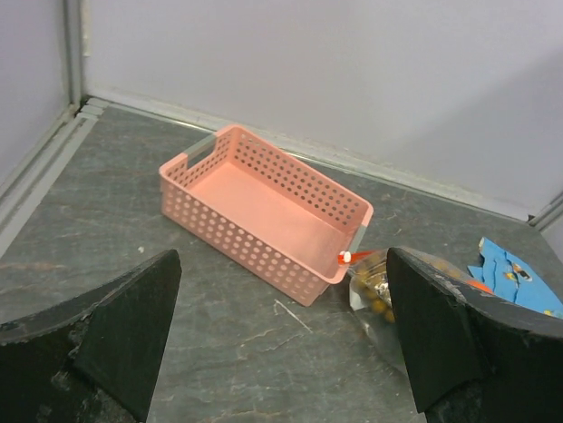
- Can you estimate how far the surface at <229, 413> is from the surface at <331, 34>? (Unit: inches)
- Straight line: 24.9 in.
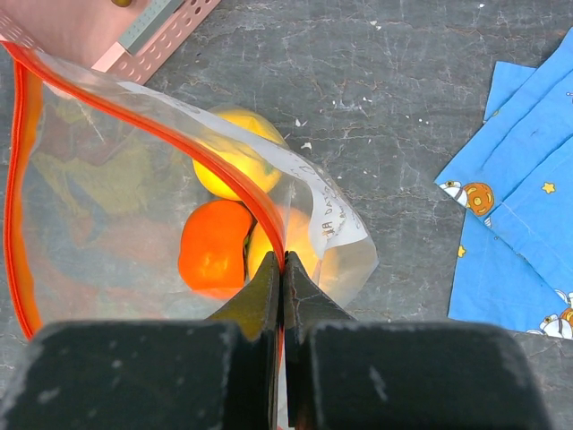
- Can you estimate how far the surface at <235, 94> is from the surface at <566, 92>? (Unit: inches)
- Straight line: 12.9 in.
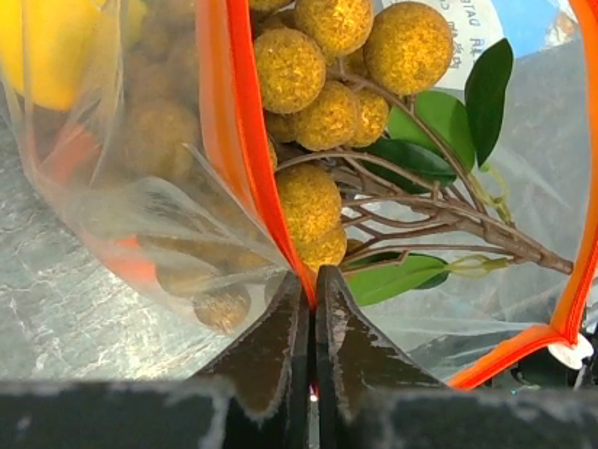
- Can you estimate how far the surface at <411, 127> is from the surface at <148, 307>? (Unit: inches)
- Straight line: 8.6 in.
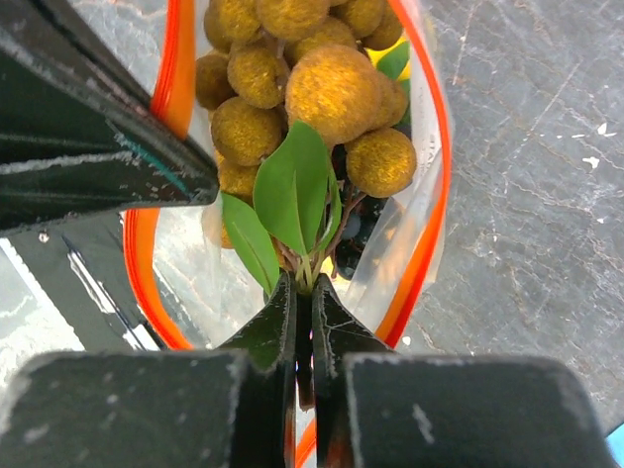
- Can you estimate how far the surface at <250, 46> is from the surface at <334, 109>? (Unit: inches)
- Straight line: 1.7 in.
